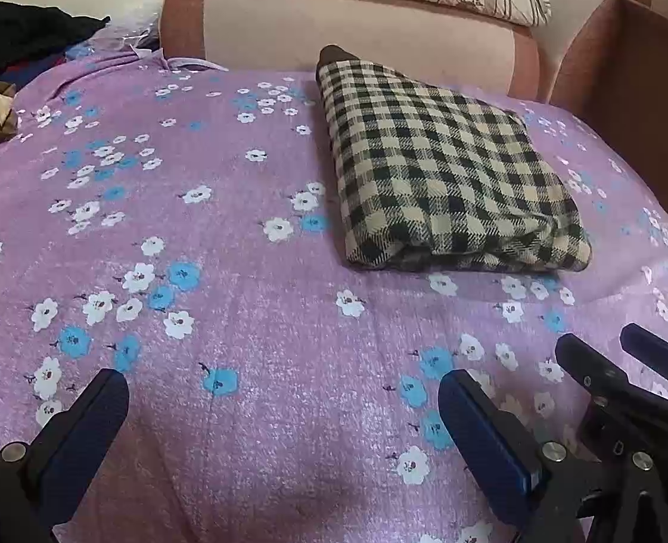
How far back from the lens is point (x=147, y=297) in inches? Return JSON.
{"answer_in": 8.6}
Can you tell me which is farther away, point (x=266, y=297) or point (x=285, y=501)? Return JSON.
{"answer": "point (x=266, y=297)"}
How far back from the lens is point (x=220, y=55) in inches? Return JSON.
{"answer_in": 22.6}
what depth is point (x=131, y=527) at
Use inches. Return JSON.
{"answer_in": 4.9}
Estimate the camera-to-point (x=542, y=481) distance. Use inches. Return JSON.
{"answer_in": 2.4}
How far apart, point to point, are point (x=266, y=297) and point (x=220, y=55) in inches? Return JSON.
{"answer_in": 22.1}
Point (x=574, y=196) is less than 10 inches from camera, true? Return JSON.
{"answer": false}
